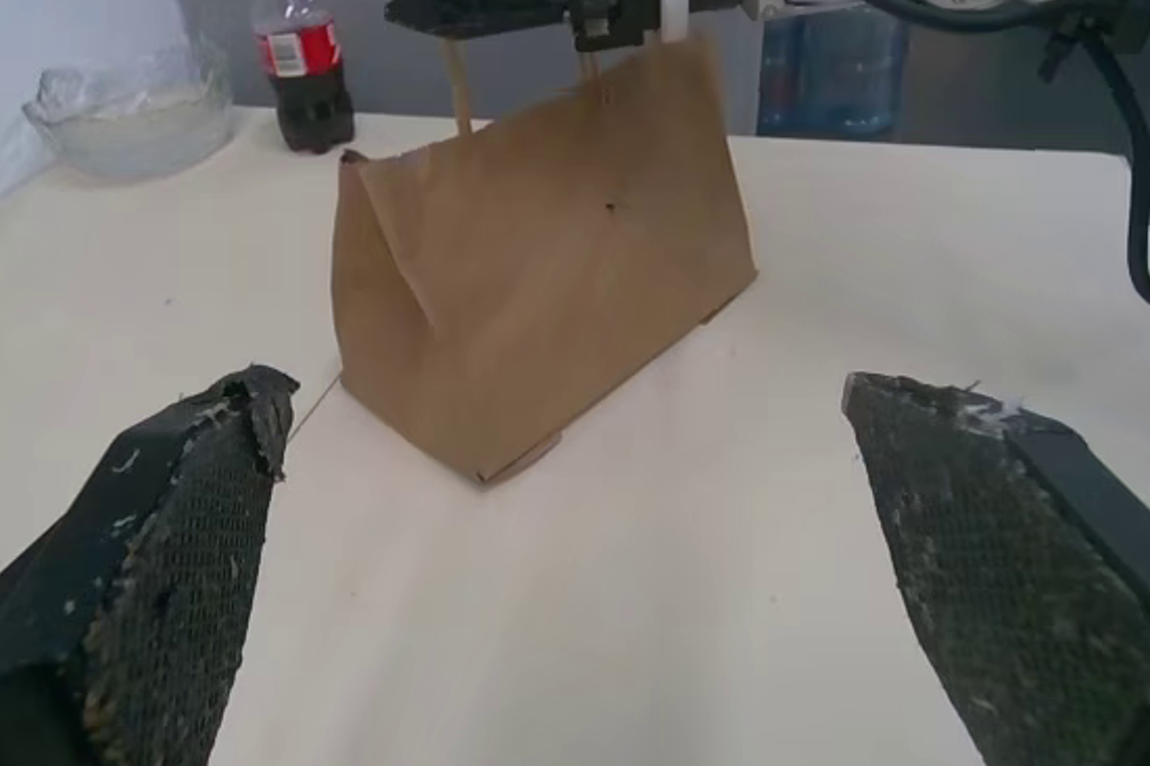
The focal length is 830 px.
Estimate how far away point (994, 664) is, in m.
0.07
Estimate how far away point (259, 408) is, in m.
0.09
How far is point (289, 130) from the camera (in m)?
0.65
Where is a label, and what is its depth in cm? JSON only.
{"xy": [303, 53], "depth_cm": 60.4}
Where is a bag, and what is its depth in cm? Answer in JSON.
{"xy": [522, 261], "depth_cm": 34.7}
